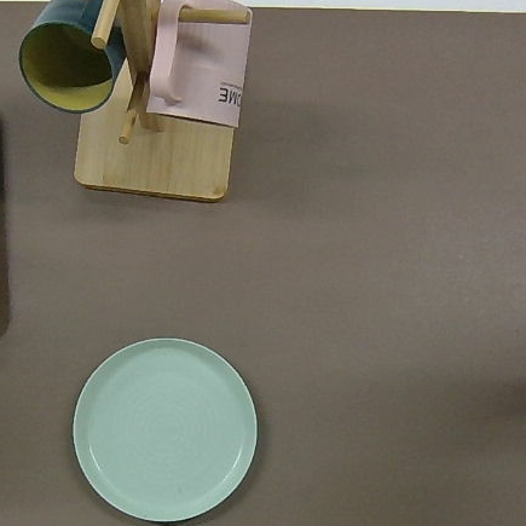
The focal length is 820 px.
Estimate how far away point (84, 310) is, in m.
0.862
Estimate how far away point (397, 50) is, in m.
0.884
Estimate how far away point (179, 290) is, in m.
0.863
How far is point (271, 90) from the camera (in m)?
0.882
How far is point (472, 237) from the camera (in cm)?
87.3
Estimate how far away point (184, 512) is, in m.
0.836
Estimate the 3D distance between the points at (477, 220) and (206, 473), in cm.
39.2
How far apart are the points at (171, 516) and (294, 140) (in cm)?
41.7
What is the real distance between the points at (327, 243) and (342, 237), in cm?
1.8
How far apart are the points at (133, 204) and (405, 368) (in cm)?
33.4
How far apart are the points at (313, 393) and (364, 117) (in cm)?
30.2
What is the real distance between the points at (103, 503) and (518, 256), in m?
0.506
